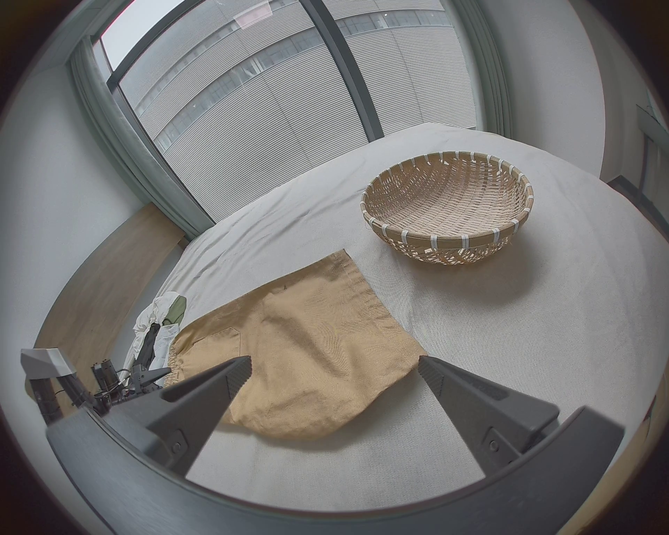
Q1. Give me the range from the camera to the surface at (291, 351). Give it in cm. Answer in JSON.
A1. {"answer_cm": 24}

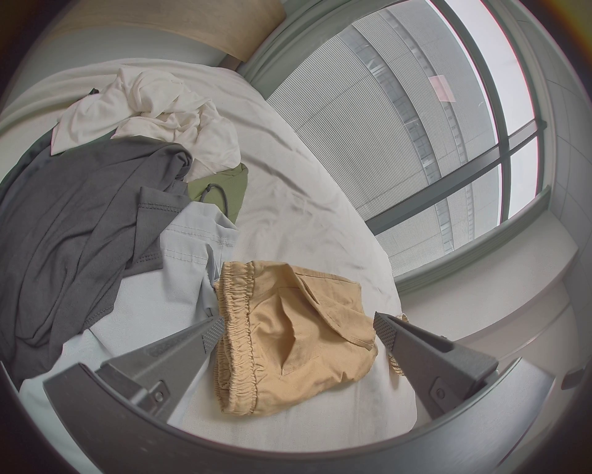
Q2. Give me the range from the camera to the surface at (277, 149). Give it in cm. Answer in JSON.
A2. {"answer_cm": 52}

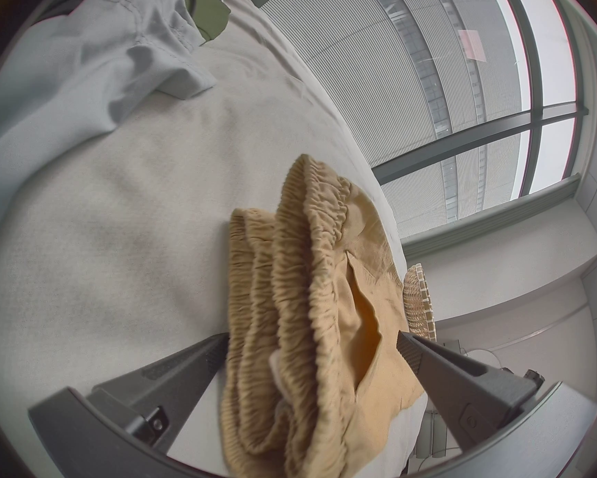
Q3. Give me the range from the camera to the surface at (389, 201). Give it in cm. Answer in JSON.
A3. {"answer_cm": 140}

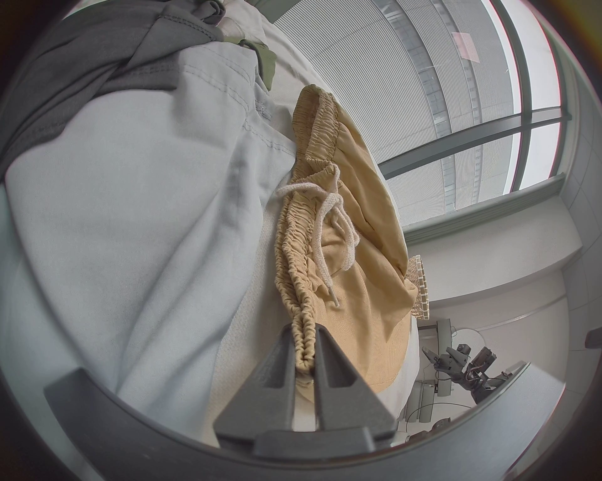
Q4. Give me the range from the camera to the surface at (388, 264). Give it in cm. Answer in JSON.
A4. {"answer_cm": 22}

